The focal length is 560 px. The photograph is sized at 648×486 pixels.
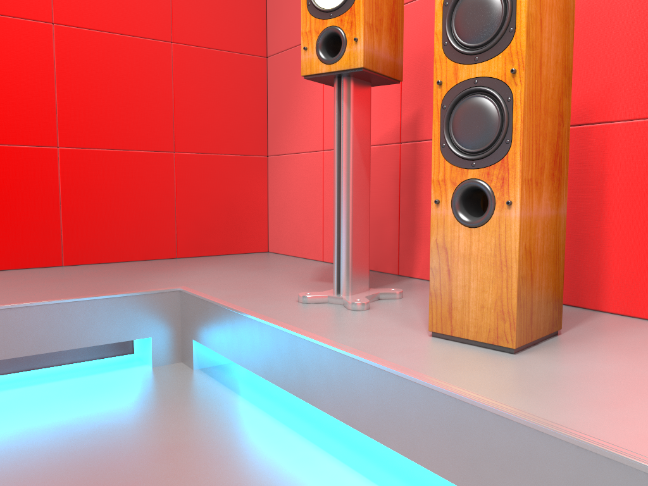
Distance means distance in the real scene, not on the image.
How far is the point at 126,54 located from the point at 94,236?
81cm

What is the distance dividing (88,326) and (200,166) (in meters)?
1.19

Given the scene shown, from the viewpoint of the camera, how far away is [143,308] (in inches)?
70.5

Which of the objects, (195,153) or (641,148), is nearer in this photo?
(641,148)

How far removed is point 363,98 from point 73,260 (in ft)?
4.96

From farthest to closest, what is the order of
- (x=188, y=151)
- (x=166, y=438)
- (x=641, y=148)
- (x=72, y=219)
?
1. (x=188, y=151)
2. (x=72, y=219)
3. (x=641, y=148)
4. (x=166, y=438)

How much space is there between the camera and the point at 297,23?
2.62 meters

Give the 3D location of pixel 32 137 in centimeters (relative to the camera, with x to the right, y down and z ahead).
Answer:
(-118, -43, 228)

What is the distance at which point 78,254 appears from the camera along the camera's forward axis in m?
2.42

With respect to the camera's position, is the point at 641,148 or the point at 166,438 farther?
the point at 641,148

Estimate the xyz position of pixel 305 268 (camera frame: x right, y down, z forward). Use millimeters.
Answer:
(-78, 107, 2336)

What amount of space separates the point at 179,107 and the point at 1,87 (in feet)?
2.38

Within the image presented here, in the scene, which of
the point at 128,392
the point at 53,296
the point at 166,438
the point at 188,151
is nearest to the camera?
the point at 166,438

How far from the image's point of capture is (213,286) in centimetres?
189

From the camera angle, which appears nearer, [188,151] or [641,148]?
[641,148]

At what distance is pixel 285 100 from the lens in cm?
274

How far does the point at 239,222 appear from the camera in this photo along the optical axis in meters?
2.85

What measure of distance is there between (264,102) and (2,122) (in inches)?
47.0

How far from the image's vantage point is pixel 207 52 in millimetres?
2683

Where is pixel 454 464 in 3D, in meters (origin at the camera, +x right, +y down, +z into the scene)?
(0.21, 0.36, 0.90)

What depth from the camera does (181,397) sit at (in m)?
1.56

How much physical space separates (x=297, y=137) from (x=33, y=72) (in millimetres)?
1138

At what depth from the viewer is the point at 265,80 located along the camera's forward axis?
2.87 meters
